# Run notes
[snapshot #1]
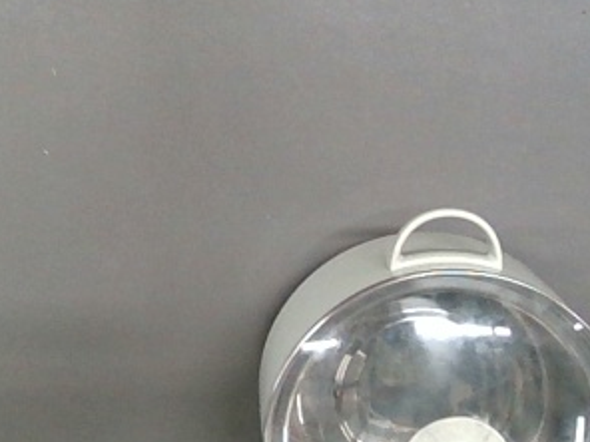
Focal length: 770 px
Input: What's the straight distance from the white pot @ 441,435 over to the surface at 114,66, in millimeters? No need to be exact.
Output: Roughly 354 millimeters in a straight line.
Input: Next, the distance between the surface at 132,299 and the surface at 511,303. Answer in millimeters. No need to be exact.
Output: Straight line: 291 millimeters.
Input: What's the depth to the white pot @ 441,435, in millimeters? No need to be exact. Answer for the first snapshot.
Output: Around 476 millimeters.
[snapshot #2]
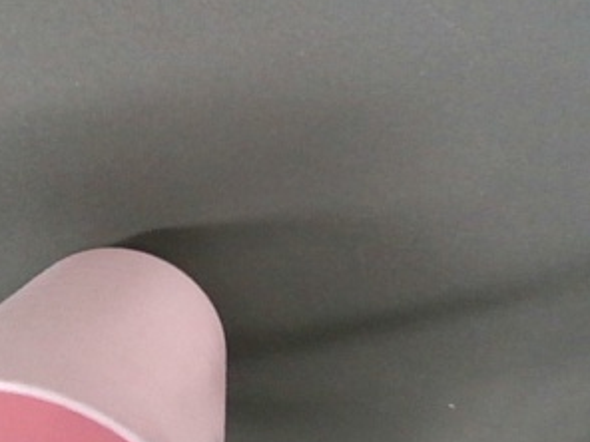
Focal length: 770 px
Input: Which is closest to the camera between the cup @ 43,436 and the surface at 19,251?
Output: the cup @ 43,436
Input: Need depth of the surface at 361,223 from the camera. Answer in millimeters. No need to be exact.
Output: Approximately 210 millimeters.
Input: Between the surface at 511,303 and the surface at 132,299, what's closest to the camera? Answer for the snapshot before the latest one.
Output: The surface at 511,303.
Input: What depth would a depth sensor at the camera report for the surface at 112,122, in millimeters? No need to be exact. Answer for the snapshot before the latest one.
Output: The camera is 591 millimeters from the surface at 112,122.
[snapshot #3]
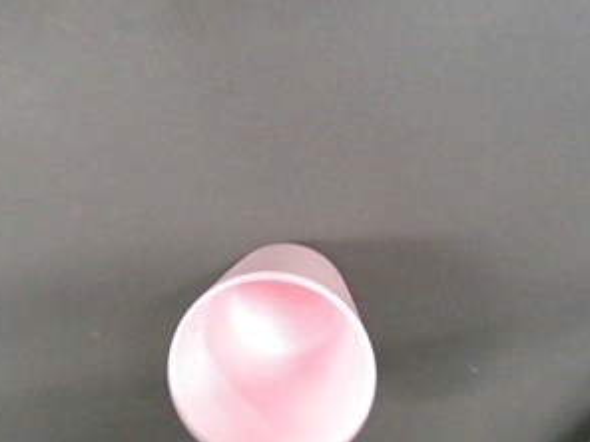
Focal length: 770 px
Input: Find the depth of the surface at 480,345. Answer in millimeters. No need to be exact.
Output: Somewhere near 360 millimeters.
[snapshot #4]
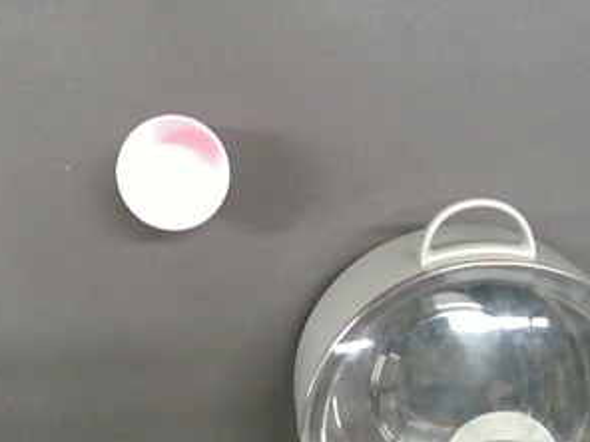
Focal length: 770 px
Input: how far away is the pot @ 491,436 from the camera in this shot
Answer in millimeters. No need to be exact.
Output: I'd estimate 461 millimeters.
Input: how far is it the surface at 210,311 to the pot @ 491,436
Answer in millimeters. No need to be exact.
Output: Straight line: 245 millimeters.
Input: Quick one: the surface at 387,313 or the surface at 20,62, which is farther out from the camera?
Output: The surface at 20,62.
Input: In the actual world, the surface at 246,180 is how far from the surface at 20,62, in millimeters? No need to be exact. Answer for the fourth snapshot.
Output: About 194 millimeters apart.
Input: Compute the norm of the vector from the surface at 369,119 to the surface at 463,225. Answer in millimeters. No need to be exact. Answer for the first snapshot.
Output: About 109 millimeters, straight-line.
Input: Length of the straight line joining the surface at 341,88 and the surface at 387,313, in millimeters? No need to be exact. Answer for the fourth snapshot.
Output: Just about 185 millimeters.
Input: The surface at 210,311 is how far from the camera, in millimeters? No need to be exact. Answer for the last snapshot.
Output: Estimated at 613 millimeters.
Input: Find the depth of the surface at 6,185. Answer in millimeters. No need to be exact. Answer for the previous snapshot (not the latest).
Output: Close to 355 millimeters.
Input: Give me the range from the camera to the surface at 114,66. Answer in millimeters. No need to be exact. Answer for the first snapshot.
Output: Roughly 584 millimeters.
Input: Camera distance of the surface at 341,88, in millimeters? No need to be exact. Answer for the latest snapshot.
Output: That's 587 millimeters.
